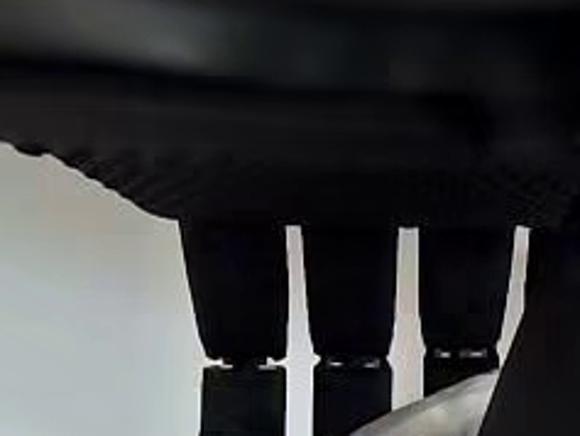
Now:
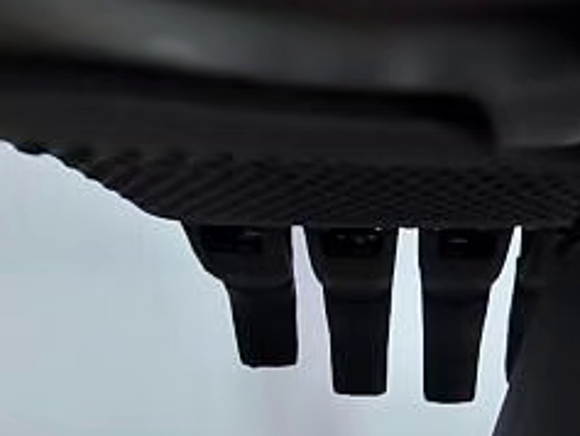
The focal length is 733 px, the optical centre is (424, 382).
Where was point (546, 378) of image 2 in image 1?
on the gripper
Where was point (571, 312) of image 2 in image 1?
on the gripper
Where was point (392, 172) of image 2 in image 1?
on the gripper
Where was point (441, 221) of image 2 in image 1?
on the gripper
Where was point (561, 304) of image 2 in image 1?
on the gripper
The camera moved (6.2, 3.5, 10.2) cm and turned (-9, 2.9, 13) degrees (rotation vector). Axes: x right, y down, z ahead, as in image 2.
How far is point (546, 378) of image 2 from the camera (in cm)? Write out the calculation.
In image 1: it moves with the camera, so can't triangulate
Depth by eye ~ 6.2 cm
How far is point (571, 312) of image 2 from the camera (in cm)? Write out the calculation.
In image 1: it moves with the camera, so can't triangulate
Depth by eye ~ 5.9 cm
